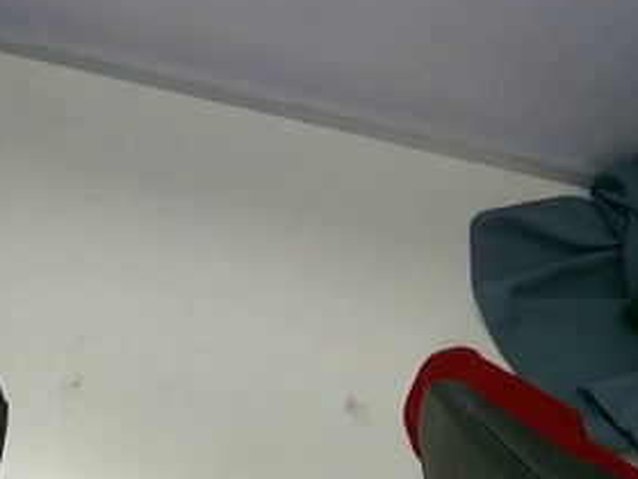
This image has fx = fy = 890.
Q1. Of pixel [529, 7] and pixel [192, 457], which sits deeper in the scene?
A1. pixel [529, 7]

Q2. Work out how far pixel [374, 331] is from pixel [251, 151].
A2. about 19 centimetres

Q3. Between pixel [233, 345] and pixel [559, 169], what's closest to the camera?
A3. pixel [233, 345]

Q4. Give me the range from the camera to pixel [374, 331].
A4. about 67 centimetres

